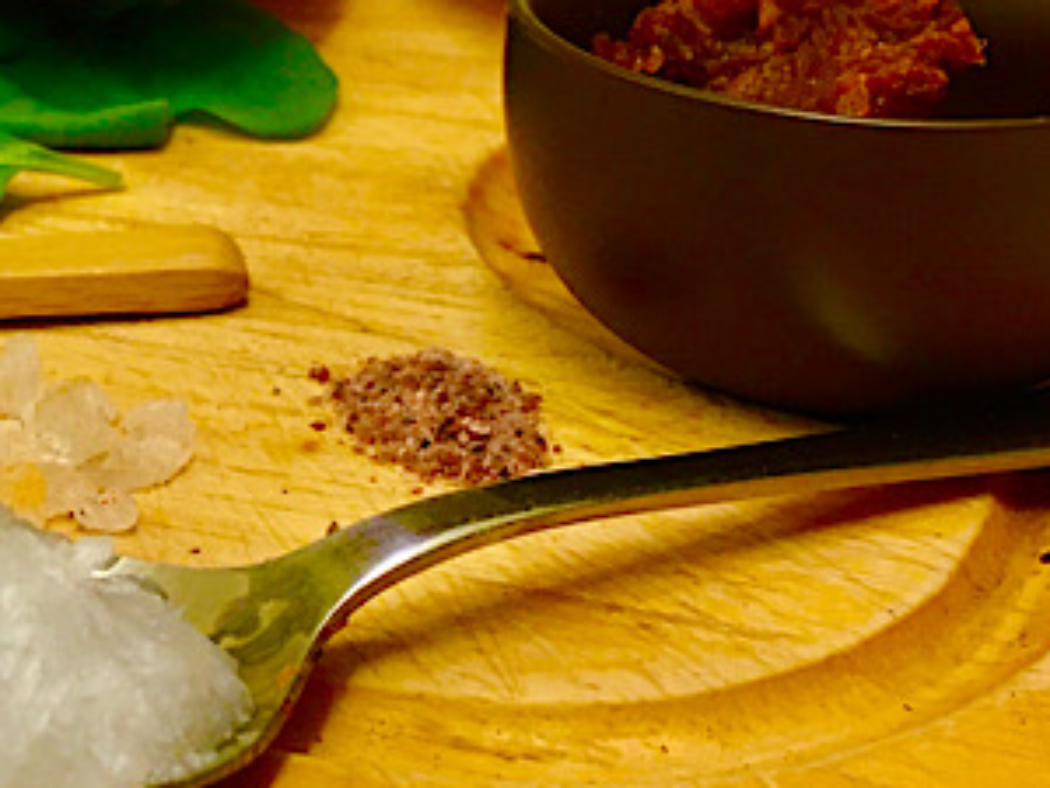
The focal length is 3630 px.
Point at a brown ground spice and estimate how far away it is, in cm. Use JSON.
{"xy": [442, 418], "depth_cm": 34.7}
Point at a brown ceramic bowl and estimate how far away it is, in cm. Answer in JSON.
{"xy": [869, 197], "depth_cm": 32.9}
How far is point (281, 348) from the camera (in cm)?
36.5
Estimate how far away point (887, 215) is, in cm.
32.9
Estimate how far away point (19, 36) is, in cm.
42.6
